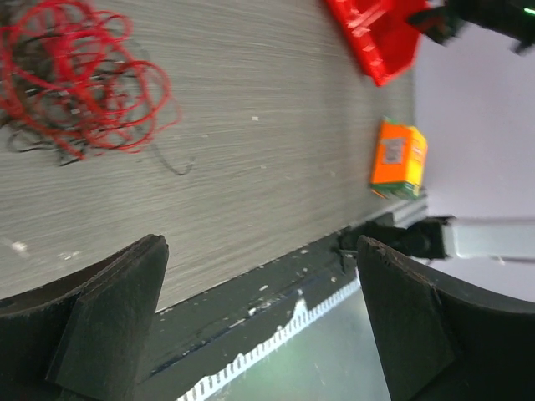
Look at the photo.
The red tray at (383,42) and the orange box at (402,145) are 20.3 centimeters apart.
From the image, the width of the orange box is estimated at 9.1 centimeters.
The actual length of the orange box is close to 13.2 centimeters.
